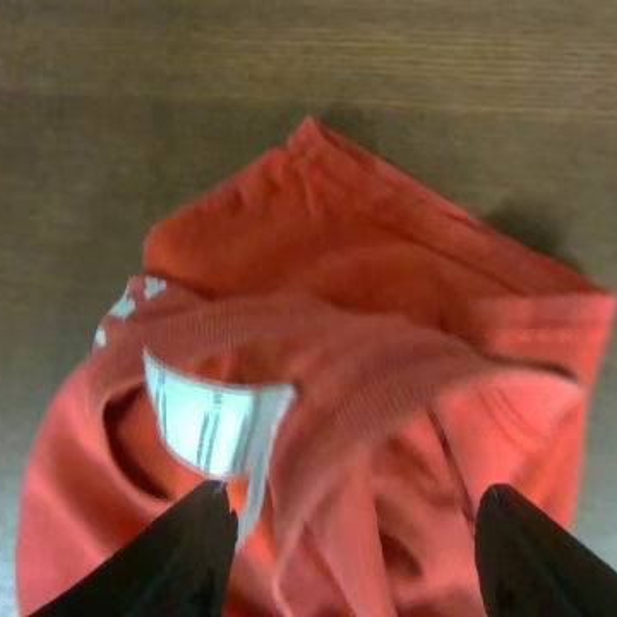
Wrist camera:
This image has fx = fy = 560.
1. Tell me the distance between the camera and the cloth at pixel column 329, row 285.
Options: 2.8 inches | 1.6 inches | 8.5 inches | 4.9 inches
8.5 inches
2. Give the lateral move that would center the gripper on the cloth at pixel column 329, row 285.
Left 0.4 inches.
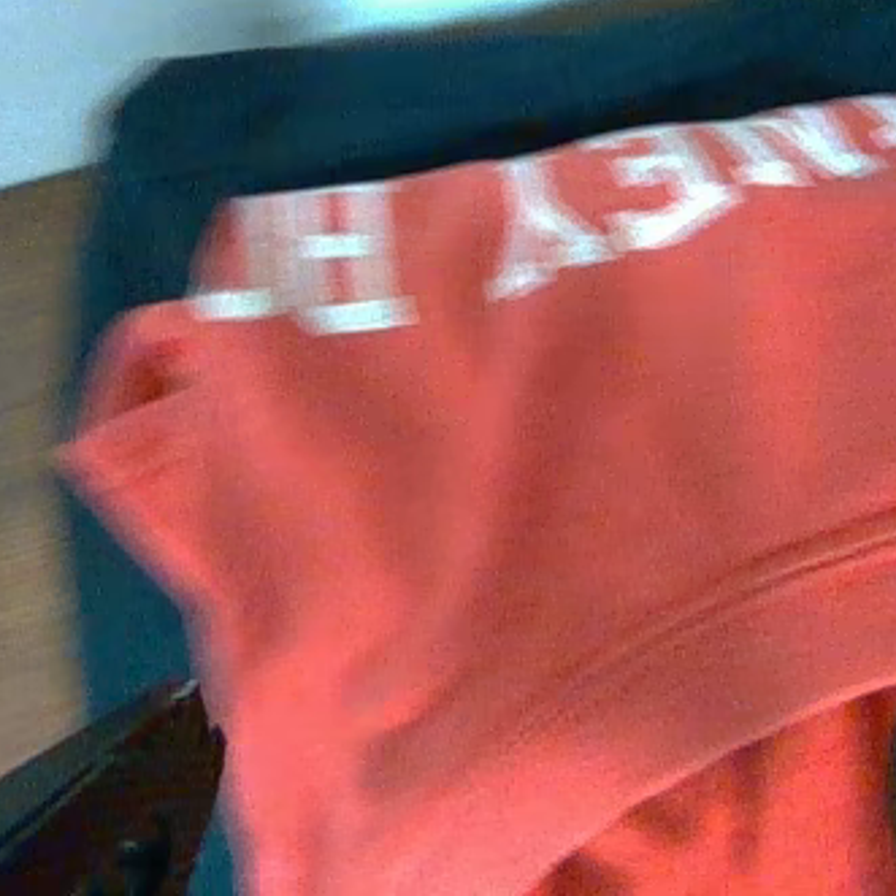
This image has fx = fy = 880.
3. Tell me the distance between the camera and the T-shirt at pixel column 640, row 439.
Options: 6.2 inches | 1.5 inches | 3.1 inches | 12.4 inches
6.2 inches
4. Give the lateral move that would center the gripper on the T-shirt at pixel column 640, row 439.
Right 0.6 inches.
